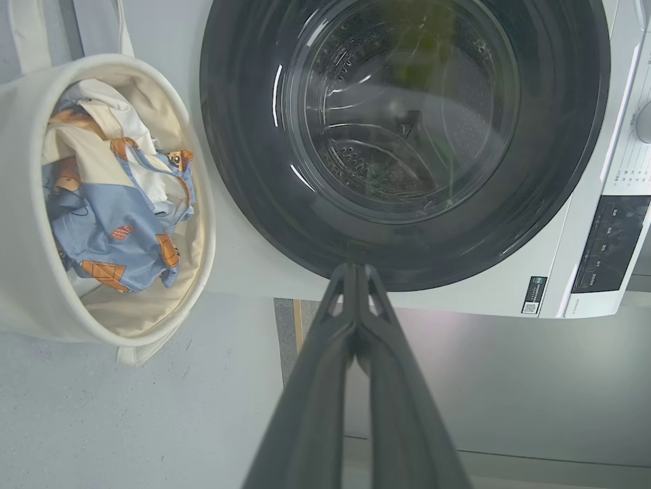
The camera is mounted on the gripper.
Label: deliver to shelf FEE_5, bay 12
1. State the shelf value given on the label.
FEE_5
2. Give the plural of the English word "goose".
Geese
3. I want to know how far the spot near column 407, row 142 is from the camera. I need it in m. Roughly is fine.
I'd say 0.46 m.
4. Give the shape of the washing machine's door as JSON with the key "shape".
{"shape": "round"}
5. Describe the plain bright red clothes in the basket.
The clothes in the basket aren't plain bright red; they are mostly blue and cream with orange-brown patterns.
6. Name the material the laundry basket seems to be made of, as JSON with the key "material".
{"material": "fabric"}
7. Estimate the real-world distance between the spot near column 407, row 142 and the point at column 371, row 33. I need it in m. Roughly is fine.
Somewhere around 0.15 m.
